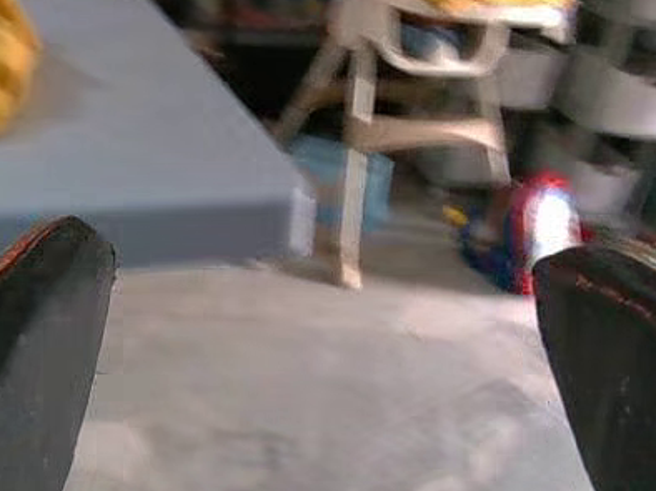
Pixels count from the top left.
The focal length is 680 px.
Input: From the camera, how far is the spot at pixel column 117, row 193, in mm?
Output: 369 mm from the camera.
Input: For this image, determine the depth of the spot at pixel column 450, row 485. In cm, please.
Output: The spot at pixel column 450, row 485 sits about 116.8 cm away.
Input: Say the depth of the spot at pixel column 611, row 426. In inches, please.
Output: It's roughly 3.3 in from the lens.
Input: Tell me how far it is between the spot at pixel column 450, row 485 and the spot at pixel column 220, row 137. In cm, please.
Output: approx 89.9 cm
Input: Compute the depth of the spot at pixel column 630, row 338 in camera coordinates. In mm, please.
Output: 81 mm.
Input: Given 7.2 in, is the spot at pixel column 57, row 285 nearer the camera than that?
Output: Yes
